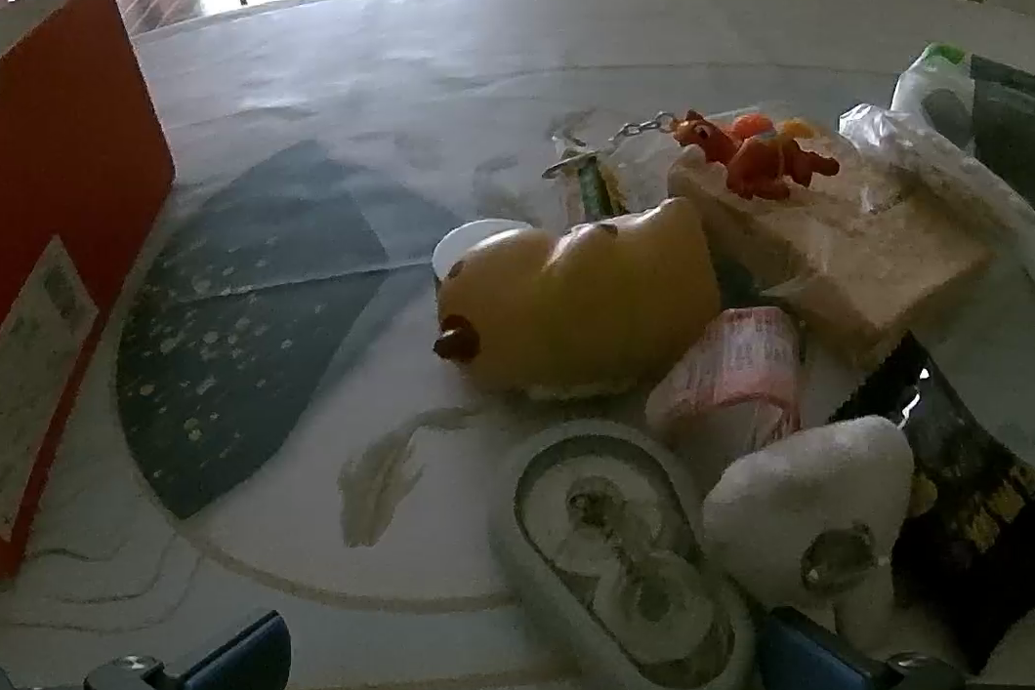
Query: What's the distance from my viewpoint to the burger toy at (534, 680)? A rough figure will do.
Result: I don't see the burger toy anywhere in the frame.
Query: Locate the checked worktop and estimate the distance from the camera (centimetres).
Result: The camera can't see the checked worktop from here.
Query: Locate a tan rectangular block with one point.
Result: (838, 250)
